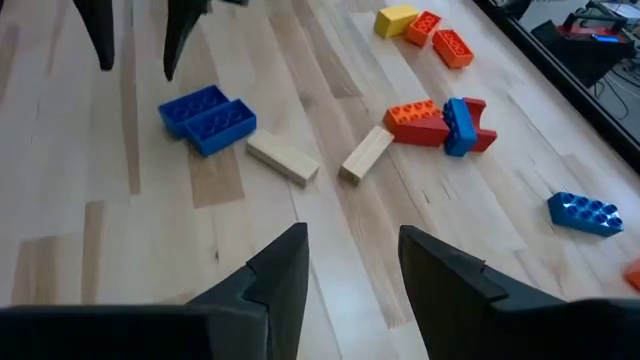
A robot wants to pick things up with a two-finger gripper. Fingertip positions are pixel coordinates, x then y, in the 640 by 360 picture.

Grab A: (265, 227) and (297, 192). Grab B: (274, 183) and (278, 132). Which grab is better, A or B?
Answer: B

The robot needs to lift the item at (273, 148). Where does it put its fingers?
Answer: [[268, 174], [295, 145]]

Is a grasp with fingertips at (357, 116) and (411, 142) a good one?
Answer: No

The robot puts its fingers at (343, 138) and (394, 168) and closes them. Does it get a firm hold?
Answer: Yes

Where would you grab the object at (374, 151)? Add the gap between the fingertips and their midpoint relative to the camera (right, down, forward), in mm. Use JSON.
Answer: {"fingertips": [[348, 145], [384, 168]], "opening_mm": 46, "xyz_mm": [44, -25, 355]}

